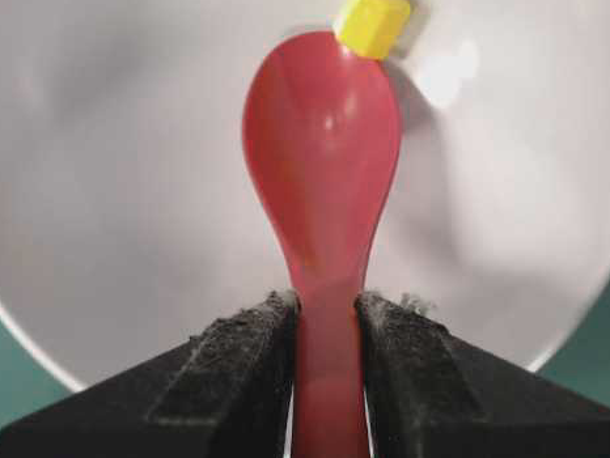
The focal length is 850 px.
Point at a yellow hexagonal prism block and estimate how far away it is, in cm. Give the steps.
Location: (372, 15)
Edges: (344, 5), (405, 33)
Size in pixels = √((405 − 344)² + (33 − 5)²) = 67 px
Actual size ≈ 1.6 cm
Depth = focal length × actual size ÷ size in pixels = 850 × 1.6 ÷ 67 = 20.3 cm
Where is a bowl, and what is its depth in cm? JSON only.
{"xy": [100, 148], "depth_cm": 21.3}
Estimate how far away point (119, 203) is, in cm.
21.6
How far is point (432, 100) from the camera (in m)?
0.22
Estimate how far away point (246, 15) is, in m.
0.22
